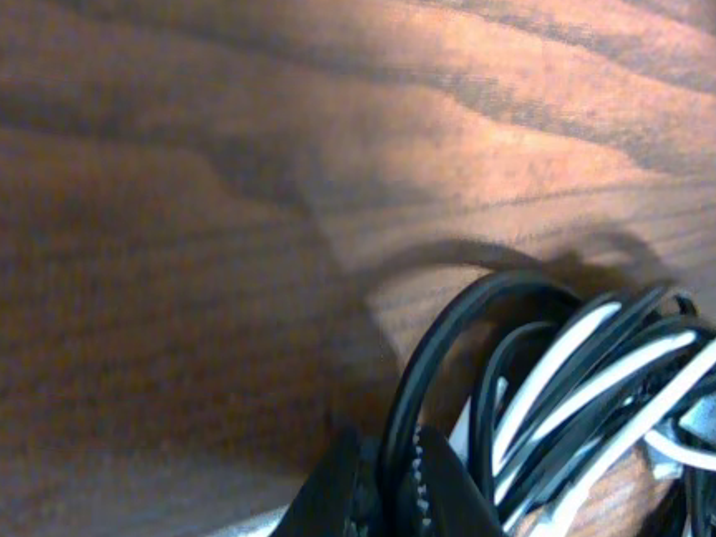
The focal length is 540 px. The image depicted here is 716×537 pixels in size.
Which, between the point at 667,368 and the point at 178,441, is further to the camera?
the point at 667,368

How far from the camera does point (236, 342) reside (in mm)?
83

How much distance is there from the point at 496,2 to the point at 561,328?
6.4cm

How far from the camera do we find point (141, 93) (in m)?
0.071

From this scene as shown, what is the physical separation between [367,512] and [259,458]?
20 millimetres

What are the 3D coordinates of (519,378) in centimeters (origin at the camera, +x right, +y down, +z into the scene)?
(3.3, 2.3, 10.9)

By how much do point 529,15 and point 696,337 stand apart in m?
0.080

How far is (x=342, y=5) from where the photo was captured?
0.265ft

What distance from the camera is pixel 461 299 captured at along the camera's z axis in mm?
97

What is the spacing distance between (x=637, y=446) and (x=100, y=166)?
0.453 feet

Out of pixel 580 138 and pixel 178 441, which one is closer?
pixel 178 441

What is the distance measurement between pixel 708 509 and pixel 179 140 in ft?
0.515

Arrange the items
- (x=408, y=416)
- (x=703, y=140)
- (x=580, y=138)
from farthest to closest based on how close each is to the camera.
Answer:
(x=703, y=140) > (x=580, y=138) > (x=408, y=416)

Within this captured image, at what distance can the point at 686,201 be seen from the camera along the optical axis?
13.1 centimetres

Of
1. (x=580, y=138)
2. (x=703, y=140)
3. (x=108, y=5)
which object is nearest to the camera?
(x=108, y=5)

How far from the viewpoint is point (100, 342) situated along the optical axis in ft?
0.243

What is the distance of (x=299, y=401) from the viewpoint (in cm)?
9.0

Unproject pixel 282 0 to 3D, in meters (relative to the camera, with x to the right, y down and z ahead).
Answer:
(-0.011, -0.038, 0.077)

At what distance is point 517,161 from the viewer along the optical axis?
0.102 m

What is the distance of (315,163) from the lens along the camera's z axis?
8.3 cm

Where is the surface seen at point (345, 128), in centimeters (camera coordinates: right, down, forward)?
(-0.2, -2.2, 8.5)
